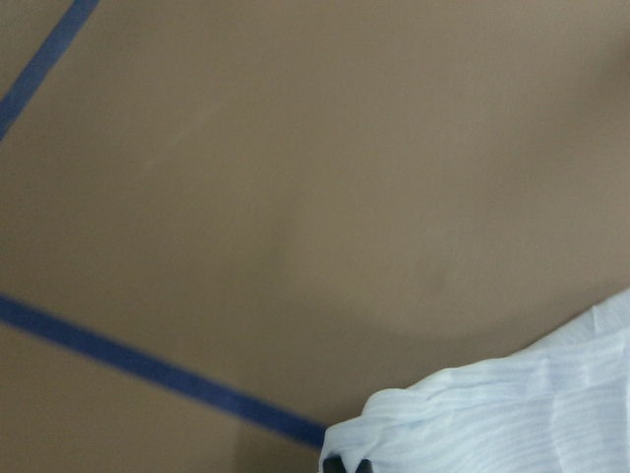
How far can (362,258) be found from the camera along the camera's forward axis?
0.229 metres

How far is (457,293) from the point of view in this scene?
235 mm

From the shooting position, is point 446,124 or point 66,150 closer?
point 66,150

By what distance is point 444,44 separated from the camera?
282 mm

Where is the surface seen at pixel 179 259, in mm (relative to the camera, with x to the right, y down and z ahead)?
(-61, 9, 207)

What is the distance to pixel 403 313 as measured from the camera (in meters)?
0.226

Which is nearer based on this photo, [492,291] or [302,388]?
[302,388]

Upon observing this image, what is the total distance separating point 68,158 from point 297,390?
14.7 centimetres

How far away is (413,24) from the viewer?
0.280 m

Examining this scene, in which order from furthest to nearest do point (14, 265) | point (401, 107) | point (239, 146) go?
1. point (401, 107)
2. point (239, 146)
3. point (14, 265)

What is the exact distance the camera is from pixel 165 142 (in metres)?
0.219

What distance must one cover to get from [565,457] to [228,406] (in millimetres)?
166

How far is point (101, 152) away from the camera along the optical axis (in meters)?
0.210

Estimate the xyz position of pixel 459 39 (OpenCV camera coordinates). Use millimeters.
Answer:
(90, -125, 286)

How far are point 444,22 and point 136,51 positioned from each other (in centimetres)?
18.5

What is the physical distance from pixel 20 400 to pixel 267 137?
157 millimetres

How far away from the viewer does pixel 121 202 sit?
0.679 ft

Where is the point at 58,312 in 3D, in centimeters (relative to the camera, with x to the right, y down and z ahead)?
(-10.6, 3.0, 18.9)

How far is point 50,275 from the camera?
192mm

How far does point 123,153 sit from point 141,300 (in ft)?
0.227

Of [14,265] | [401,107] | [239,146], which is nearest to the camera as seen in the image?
[14,265]

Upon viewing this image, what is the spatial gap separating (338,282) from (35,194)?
0.140 m
